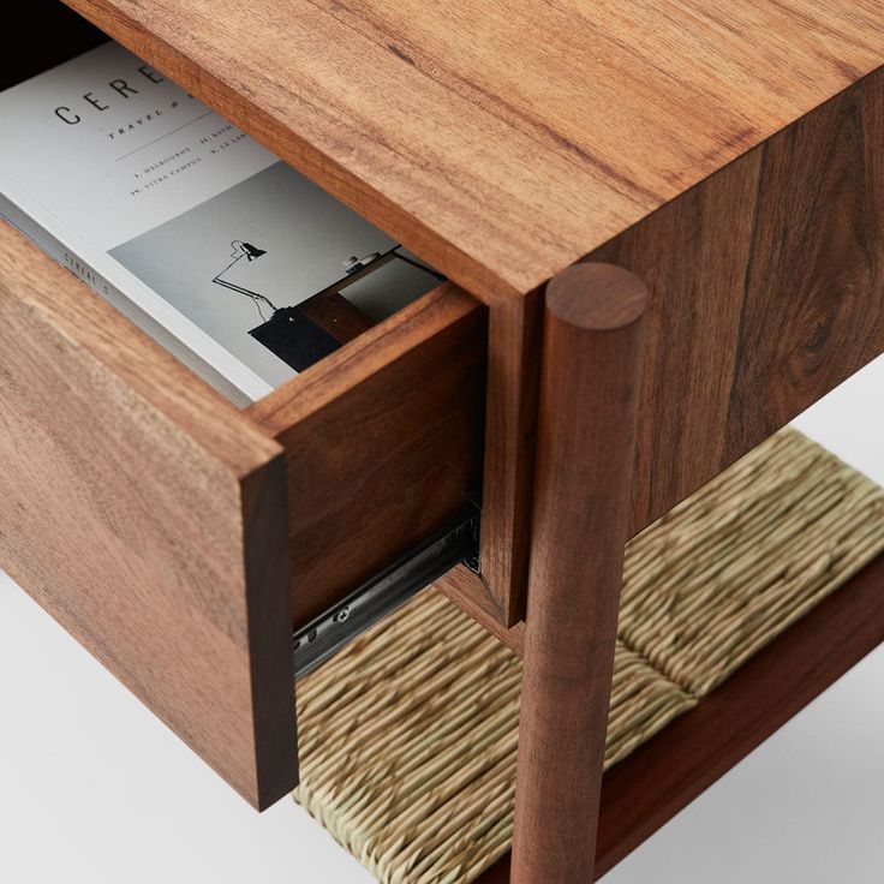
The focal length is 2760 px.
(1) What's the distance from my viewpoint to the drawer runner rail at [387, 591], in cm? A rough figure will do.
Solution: 140 cm.
